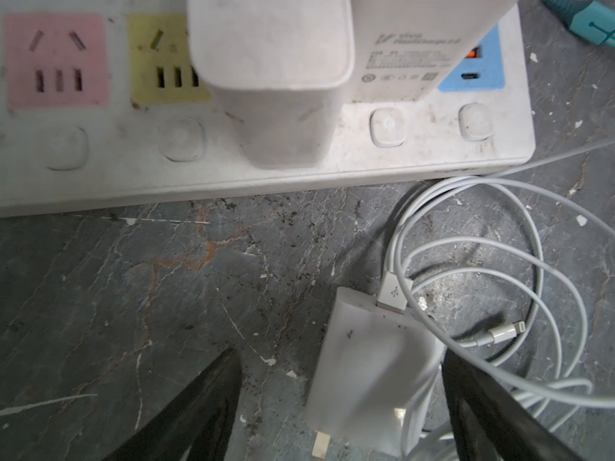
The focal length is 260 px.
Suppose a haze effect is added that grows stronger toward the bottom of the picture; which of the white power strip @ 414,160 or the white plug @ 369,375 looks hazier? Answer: The white plug.
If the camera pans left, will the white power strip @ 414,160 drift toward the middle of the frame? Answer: No.
